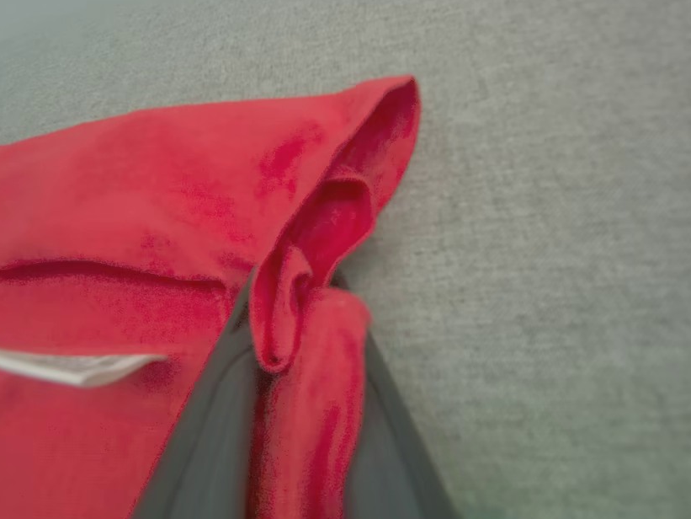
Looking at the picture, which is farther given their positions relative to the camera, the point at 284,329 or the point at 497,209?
the point at 497,209

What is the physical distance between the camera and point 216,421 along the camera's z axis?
62 millimetres

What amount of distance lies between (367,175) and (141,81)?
123mm

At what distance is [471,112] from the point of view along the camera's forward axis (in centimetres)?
11.5

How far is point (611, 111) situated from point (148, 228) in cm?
11.9

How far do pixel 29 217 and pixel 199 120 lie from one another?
0.185 ft

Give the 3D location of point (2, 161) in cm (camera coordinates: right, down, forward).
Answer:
(-12.0, -3.4, 12.8)

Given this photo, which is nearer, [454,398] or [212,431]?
[212,431]

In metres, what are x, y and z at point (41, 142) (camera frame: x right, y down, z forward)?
(-0.108, -0.042, 0.133)

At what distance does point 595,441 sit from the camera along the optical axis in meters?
0.07

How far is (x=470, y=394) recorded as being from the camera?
0.08 m

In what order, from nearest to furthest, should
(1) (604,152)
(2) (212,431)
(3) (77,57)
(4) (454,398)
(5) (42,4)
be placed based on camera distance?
(2) (212,431) → (4) (454,398) → (1) (604,152) → (3) (77,57) → (5) (42,4)

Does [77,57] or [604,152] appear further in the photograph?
[77,57]

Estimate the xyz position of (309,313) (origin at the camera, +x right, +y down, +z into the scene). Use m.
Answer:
(-0.007, 0.010, 0.079)

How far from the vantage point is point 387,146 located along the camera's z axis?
0.346 feet

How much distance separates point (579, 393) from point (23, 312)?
0.13m

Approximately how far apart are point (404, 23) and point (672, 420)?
0.444 ft

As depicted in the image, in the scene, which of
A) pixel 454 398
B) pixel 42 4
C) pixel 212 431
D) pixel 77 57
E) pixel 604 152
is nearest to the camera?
pixel 212 431

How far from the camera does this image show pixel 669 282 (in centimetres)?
8.4

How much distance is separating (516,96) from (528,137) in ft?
0.05

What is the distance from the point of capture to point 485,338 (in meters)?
0.09

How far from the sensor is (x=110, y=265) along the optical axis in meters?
0.10

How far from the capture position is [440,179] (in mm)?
105
